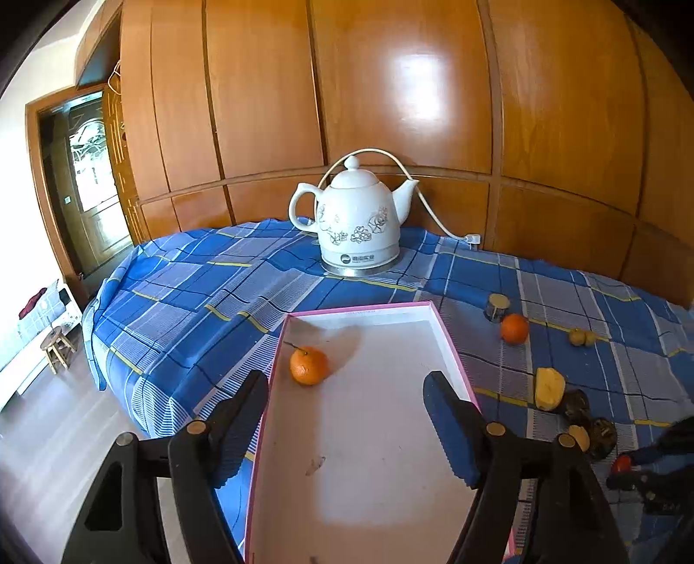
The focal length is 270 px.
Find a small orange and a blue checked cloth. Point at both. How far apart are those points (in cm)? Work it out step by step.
Small orange: at (307, 363), depth ≈ 26.1 cm
Blue checked cloth: at (201, 312), depth ≈ 38.4 cm
Offset across the image ≈ 19.9 cm
Depth offset = 38.4 - 26.1 = 12.3 cm
Distance = √(offset across the image² + depth offset²) = √(19.9² + 12.3²) = 23.4 cm
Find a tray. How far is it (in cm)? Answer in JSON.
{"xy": [352, 480], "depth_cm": 18.5}
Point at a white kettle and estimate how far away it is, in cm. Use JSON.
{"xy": [360, 218], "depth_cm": 40.5}
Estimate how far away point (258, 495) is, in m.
0.163
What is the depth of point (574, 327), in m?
0.298
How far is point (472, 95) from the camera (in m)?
0.355
